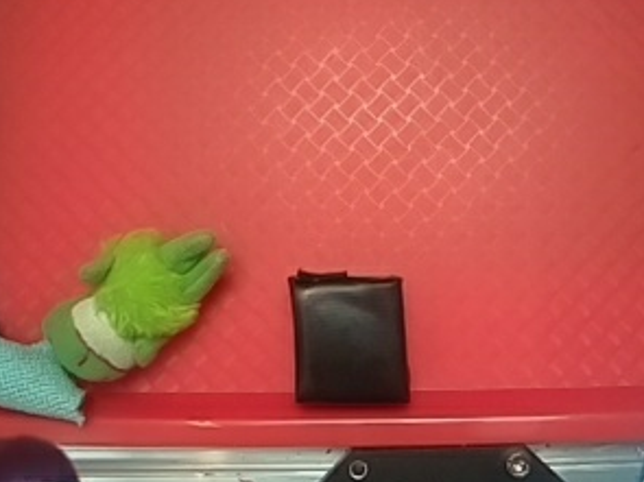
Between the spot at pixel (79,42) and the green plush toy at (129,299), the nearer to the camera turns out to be the green plush toy at (129,299).
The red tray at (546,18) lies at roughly 12 in from the camera.
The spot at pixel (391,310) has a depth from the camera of 11 in.
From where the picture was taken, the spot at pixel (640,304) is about 11 in away.
